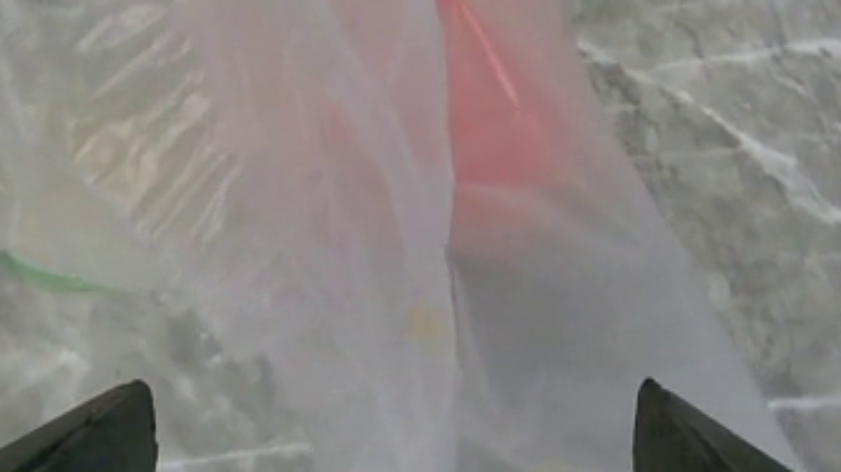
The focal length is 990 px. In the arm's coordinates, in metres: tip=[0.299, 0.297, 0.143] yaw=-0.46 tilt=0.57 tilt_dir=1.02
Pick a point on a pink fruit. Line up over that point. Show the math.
Pink fruit: pixel (485, 89)
Going straight down, the gripper lands at: (384, 213)
Offset right in the picture ≈ 0.027 m
Offset up in the picture ≈ 0.031 m
Picture right, in the arm's axes = (cos(yaw), sin(yaw)) = (cos(-0.46), sin(-0.46)) = (0.896, -0.444)
Picture up, in the arm's axes = (-sin(yaw), cos(yaw)) = (0.444, 0.896)
Move = offset right * picture right + offset up * picture up = 0.027 * (0.896, -0.444) + 0.031 * (0.444, 0.896) = (0.038, 0.016) m
Target = tip + move = (0.299, 0.297) + (0.038, 0.016) = (0.337, 0.313) m
Length of the move = sqrt(0.038^2 + 0.016^2) = 0.041 m
Lined up before the move (within 0.02 m)? 0.041 >= 0.02, so no
